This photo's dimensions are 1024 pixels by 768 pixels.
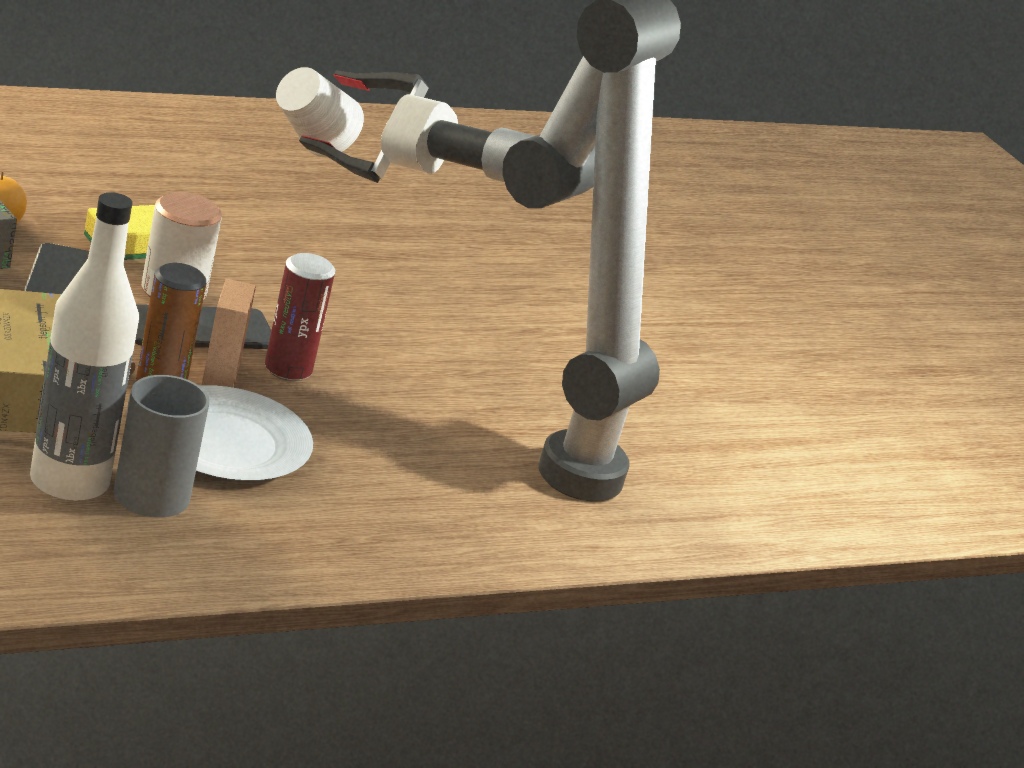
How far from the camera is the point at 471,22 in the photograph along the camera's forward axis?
562.4 cm

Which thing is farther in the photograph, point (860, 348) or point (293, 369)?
point (860, 348)

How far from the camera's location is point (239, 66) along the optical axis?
196.02 inches

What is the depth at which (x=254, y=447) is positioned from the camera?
6.898 feet

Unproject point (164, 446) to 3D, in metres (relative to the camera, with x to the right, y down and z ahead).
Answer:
(-0.323, 0.058, 1.925)

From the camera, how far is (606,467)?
217.5 centimetres

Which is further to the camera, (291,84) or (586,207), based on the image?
(586,207)

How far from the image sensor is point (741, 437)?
7.786 feet

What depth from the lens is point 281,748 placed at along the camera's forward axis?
2928 mm

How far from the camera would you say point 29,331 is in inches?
81.29

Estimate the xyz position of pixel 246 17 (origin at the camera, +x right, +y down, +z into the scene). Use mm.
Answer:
(-675, -932, 5259)

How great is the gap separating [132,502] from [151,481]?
33mm

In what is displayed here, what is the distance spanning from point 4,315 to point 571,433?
0.59 meters

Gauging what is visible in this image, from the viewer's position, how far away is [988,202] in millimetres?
3195

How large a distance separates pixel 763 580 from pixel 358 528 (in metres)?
0.43

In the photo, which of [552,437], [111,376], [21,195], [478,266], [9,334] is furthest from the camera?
[478,266]

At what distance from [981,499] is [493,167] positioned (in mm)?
710

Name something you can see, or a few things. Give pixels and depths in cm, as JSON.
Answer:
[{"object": "can", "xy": [172, 321], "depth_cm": 210.2}, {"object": "cup", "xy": [319, 109], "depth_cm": 225.1}]
